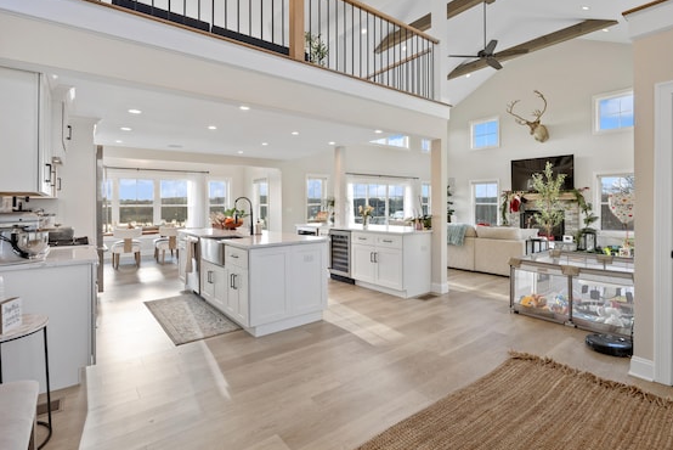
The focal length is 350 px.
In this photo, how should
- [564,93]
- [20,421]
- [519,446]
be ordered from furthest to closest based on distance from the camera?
[564,93]
[519,446]
[20,421]

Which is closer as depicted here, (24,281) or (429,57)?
(24,281)

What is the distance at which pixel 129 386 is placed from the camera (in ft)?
8.26

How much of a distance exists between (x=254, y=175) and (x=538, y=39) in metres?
7.99

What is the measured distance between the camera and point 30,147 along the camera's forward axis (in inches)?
89.5

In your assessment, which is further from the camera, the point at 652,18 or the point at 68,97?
the point at 68,97

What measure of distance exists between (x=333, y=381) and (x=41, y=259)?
222 centimetres

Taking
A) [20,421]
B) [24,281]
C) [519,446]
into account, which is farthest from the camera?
[24,281]

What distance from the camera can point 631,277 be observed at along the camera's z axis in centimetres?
310

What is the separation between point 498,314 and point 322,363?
2.30 metres

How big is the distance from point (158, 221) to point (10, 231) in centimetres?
693

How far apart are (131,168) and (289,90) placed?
22.2ft

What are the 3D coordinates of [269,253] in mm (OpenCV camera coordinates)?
(-656, 273, 3460)

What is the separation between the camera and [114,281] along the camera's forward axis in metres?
5.89

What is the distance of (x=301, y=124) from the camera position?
4.90 metres

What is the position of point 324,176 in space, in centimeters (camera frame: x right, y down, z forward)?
(-32, -134, 975)

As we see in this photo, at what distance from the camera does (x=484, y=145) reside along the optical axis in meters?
10.5

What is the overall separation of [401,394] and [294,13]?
342cm

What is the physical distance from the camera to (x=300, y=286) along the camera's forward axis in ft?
12.2

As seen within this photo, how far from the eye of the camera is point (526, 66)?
9.46 meters

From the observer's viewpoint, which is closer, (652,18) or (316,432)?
(316,432)

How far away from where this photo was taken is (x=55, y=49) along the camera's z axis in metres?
2.25

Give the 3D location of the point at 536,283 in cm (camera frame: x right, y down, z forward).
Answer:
(230, 67, 406)
